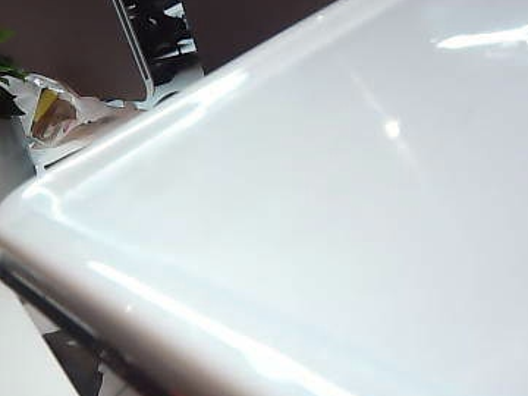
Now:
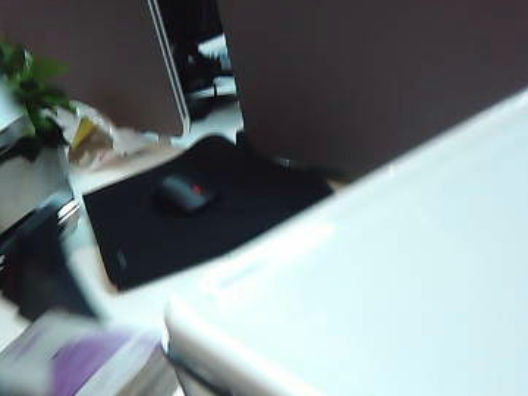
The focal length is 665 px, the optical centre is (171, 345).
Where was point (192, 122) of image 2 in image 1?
[157, 85]
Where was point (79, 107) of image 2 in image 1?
[39, 80]
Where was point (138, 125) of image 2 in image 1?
[102, 94]
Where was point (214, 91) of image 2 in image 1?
[179, 53]
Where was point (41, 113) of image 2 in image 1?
out of view
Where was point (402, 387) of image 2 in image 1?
[226, 255]
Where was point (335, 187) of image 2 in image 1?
hidden
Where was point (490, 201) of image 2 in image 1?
[378, 47]
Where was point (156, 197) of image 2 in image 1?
hidden
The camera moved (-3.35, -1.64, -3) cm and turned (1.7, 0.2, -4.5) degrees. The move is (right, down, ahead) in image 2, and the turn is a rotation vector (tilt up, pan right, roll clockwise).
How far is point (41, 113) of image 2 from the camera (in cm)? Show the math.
In image 1: out of view, so can't triangulate
Estimated depth ≈ 86.5 cm
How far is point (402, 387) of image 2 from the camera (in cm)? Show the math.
In image 1: (226, 255)
Lens distortion: small
With the camera's turn undone = (226, 255) rotated by (-1.7, -0.2, 4.5) degrees = (230, 279)
Disparity in x = 230 − 402 = -172 px
Pixels from centre = 230 − 171 = 59 px
Depth = (focal length × move right − pixels from centre × move ahead) / disparity = (665 × (-3.35) − 59 × (-3)) / (-172) = (-2227.75 − (-177)) / (-172) = -2050.75 / (-172) = 11.9 cm
